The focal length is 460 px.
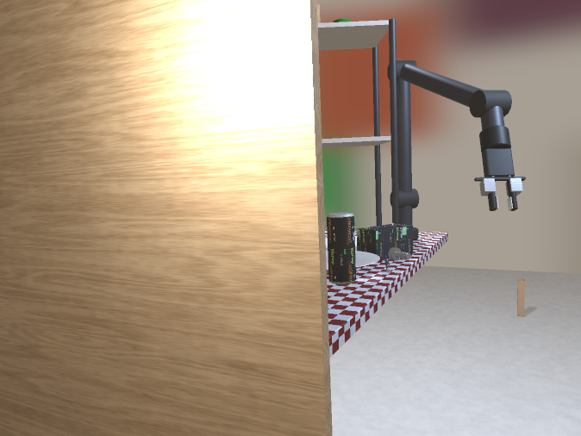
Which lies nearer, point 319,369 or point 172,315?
point 319,369

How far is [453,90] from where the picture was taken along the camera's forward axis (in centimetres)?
112.5

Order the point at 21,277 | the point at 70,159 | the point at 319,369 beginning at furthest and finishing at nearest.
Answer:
1. the point at 21,277
2. the point at 70,159
3. the point at 319,369

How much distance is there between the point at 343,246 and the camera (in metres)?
0.860

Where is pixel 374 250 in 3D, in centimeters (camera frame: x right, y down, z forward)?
(19.9, 7.7, 108.2)

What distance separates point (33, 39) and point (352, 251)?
643 millimetres

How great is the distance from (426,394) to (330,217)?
1858 mm

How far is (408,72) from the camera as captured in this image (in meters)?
1.296

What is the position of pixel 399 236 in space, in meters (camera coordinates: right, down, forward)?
(0.267, 0.045, 1.121)

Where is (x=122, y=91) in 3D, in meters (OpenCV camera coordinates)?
(-0.238, -0.179, 0.650)

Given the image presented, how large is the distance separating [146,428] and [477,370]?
2.363 meters

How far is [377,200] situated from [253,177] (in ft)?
3.011

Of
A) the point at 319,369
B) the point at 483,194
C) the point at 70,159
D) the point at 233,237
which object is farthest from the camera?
the point at 483,194

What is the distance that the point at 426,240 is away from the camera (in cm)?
136.2

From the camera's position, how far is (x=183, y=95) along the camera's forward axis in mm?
602

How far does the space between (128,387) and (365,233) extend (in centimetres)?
62.9

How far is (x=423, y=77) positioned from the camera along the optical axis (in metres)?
1.233

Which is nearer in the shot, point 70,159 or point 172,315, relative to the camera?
point 172,315

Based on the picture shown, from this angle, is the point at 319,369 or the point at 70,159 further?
the point at 70,159

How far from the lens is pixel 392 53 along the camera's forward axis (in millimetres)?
1177

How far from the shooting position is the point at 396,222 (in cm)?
121.7

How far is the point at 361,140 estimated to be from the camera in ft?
3.950

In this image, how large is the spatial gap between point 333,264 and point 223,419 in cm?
35.4
